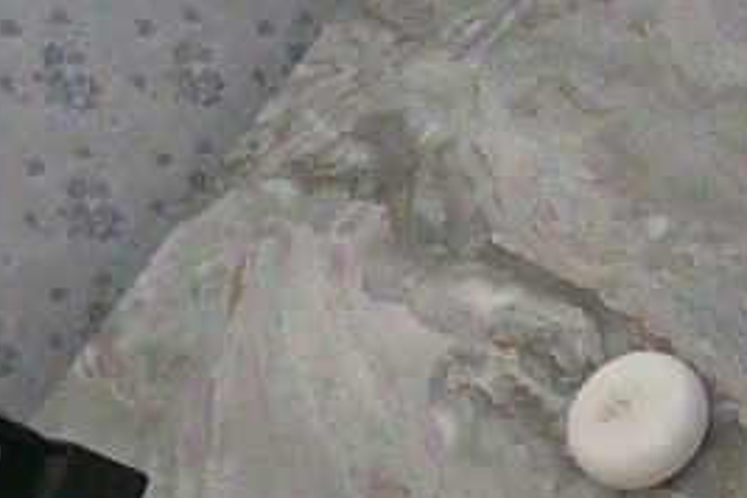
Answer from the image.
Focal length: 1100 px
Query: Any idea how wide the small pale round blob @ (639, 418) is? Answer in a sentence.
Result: I'd estimate 4.7 centimetres.
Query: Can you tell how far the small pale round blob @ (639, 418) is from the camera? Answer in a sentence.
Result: It's 36.3 centimetres away.
